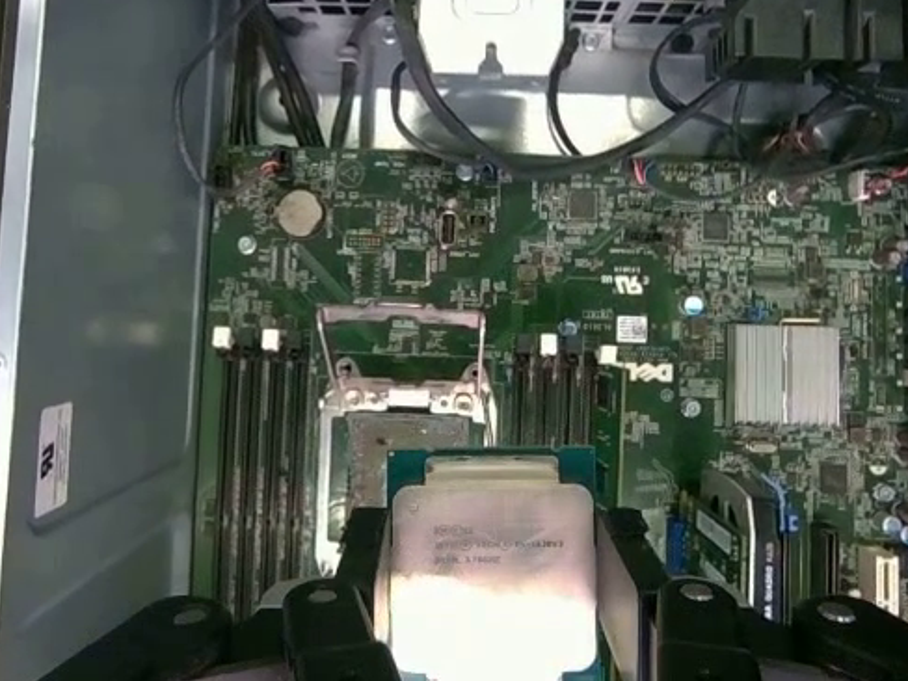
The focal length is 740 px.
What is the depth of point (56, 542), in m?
0.213
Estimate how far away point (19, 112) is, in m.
0.177
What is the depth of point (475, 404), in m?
0.313
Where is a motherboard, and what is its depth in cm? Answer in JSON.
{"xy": [698, 330], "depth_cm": 31.5}
